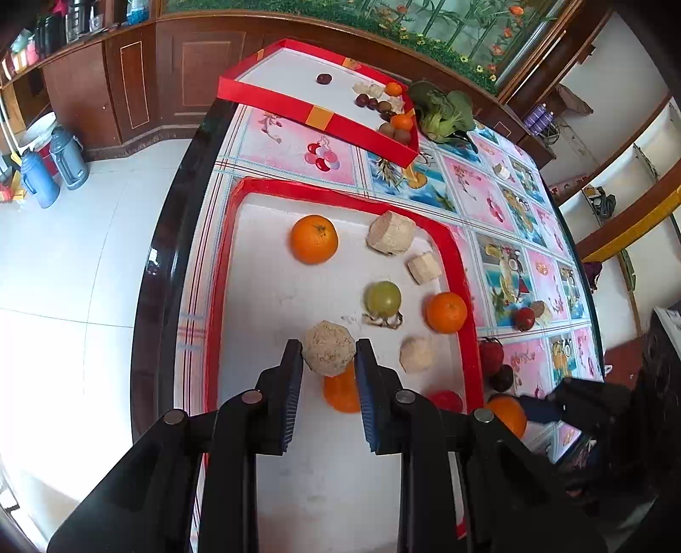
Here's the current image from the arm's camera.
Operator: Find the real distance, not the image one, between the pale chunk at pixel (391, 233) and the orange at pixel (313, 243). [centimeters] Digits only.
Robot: 6.9
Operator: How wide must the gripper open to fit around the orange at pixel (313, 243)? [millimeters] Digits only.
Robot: 33
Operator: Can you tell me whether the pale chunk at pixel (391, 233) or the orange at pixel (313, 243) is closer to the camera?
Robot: orange
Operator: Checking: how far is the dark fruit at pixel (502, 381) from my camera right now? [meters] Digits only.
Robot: 0.204
